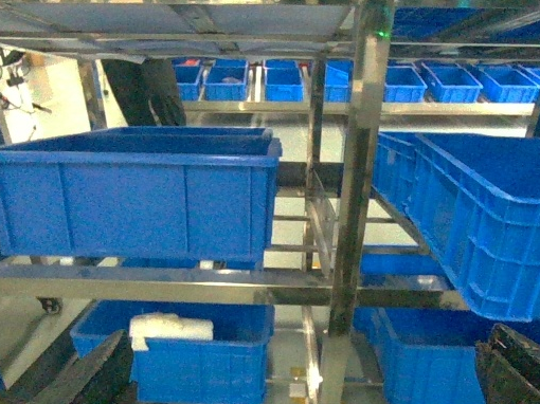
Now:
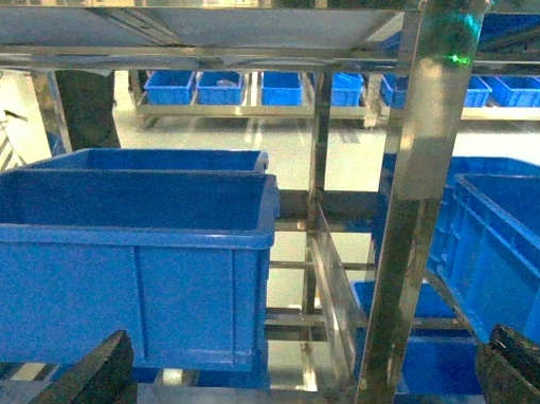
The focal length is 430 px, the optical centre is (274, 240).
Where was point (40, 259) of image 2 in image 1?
[119, 177]
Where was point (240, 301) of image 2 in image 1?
[255, 207]
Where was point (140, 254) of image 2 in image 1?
[187, 171]
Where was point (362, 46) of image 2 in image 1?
[340, 32]
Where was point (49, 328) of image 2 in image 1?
[121, 229]
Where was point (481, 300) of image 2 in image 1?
[429, 219]
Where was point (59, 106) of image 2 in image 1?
[103, 92]
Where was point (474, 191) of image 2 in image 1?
[426, 141]
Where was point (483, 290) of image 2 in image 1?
[430, 211]
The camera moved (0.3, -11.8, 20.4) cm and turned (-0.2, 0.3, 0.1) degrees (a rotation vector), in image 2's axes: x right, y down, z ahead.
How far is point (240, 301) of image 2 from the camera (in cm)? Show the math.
Match in image 1: (255, 207)
Lens distortion: small
Corrected for the turn = (255, 207) rotated by (0.2, -0.3, -0.1) degrees = (253, 206)
Shift in y = 206 - 301 = -95 px
Pixels from centre = 206 - 240 = -34 px
Depth = (focal length × move down - pixels from centre × move ahead) / shift = (430 × (-11.8) - (-34) × 20.4) / (-95) = (-5074 - (-693.6)) / (-95) = -4380.4 / (-95) = 46.1 cm
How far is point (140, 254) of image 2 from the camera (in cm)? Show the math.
Match in image 1: (187, 171)
Lens distortion: small
Corrected for the turn = (187, 171) rotated by (0.2, -0.3, -0.1) degrees = (184, 170)
Shift in y = 170 - 254 = -84 px
Pixels from centre = 170 - 240 = -70 px
Depth = (focal length × move down - pixels from centre × move ahead) / shift = (430 × (-11.8) - (-70) × 20.4) / (-84) = (-5074 - (-1428)) / (-84) = -3646 / (-84) = 43.4 cm
